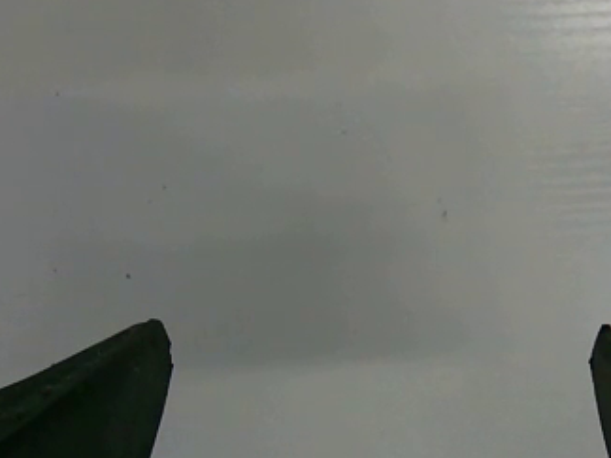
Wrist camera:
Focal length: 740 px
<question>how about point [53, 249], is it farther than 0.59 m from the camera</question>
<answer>No.</answer>
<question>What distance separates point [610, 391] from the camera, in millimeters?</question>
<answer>Point [610, 391] is at a depth of 131 mm.</answer>
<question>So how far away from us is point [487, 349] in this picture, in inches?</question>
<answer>Measured from the camera, point [487, 349] is 10.7 in away.</answer>
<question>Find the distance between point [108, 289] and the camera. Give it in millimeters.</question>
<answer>The camera sees point [108, 289] at a depth of 291 mm.</answer>
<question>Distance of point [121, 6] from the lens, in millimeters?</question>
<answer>Point [121, 6] sits 259 mm from the camera.</answer>
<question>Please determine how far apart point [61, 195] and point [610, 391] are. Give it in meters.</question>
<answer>Measured point to point, point [61, 195] and point [610, 391] are 0.214 m apart.</answer>
